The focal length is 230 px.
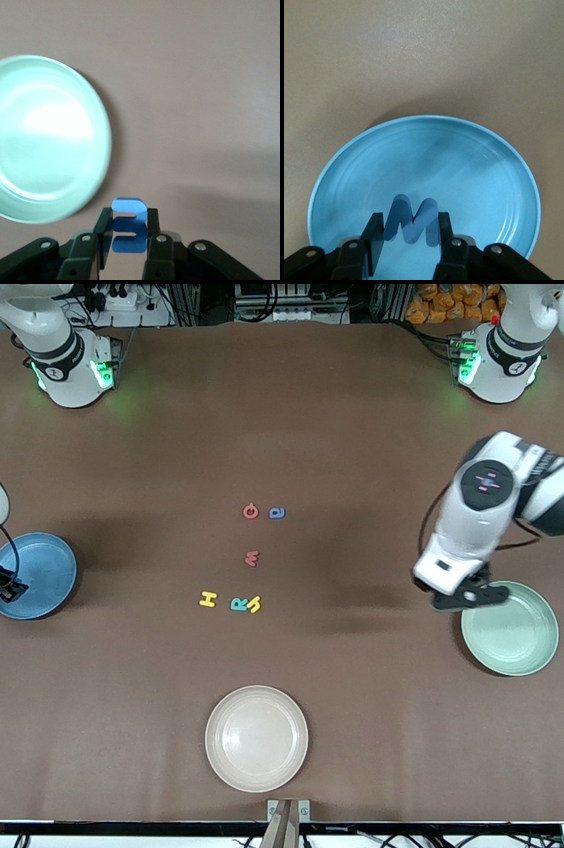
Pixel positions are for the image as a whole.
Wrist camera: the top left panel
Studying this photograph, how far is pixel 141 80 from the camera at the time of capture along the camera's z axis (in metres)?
0.28

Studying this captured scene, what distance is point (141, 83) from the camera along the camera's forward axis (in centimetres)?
27.6

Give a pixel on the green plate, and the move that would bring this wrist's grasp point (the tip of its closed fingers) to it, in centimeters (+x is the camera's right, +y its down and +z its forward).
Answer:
(30, 137), offset (-13.3, -6.7, 12.9)

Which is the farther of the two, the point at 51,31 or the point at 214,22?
the point at 51,31

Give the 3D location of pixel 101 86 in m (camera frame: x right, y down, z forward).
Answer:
(-0.048, -0.067, 0.283)

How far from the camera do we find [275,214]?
10.17 inches

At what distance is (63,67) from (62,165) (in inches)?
4.68

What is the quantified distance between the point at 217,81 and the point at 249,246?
199mm

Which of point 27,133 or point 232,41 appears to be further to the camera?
point 27,133

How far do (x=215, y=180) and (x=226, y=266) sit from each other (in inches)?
7.13

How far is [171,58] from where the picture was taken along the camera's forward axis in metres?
0.27

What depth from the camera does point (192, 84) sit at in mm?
268

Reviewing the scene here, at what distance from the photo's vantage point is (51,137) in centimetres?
28.8

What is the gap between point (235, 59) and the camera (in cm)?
26.0

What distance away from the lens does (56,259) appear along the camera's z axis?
0.351 ft

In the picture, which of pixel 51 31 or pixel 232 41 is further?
pixel 51 31

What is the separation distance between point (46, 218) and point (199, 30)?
11.33 inches

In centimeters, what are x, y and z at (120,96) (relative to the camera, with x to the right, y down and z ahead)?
(-2.4, -5.3, 28.0)
